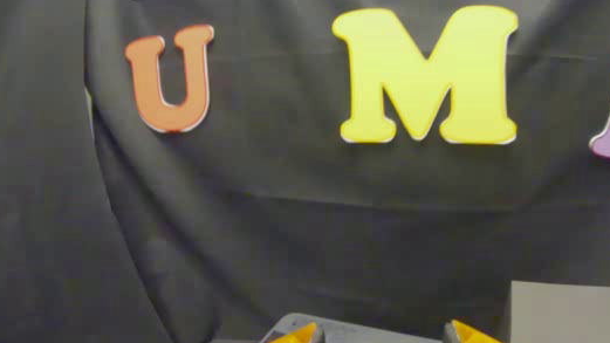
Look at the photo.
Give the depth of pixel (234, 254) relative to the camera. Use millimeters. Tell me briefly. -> The distance between the lens and pixel (234, 254) is 1098 mm.
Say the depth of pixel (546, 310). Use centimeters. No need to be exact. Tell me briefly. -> From where the picture was taken, pixel (546, 310) is about 37 cm away.
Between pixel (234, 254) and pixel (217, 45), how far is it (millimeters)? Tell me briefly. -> The 3D distance between pixel (217, 45) and pixel (234, 254) comes to 672 mm.
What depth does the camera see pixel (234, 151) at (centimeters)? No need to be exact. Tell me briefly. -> Relative to the camera, pixel (234, 151) sits at a depth of 95 cm.
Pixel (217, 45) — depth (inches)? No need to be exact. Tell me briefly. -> From the viewpoint of this photo, pixel (217, 45) is 34 in away.
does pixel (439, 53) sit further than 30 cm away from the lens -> Yes
